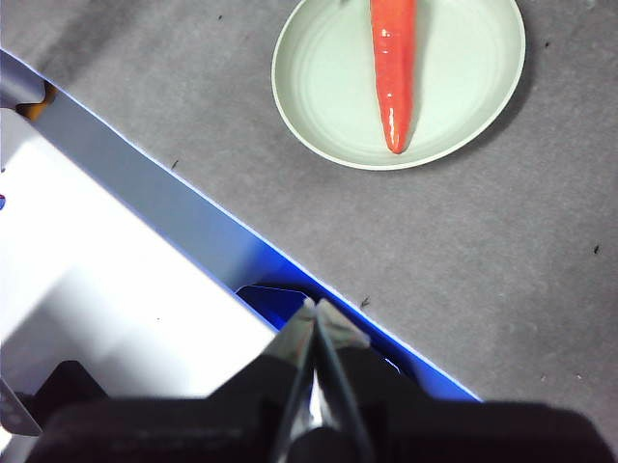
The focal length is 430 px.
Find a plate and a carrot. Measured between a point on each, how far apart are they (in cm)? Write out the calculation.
Plate: pixel (470, 40), depth ≈ 35.7 cm
Carrot: pixel (393, 16), depth ≈ 34.2 cm
Offset in the image plane ≈ 6.7 cm
Depth offset = 35.7 − 34.2 = 1.5 cm
Total distance = √(offset in the image plane² + depth offset²) = √(6.7² + 1.5²) = 6.9 cm
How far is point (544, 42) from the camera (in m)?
0.345
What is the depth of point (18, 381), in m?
0.391
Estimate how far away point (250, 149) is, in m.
0.390
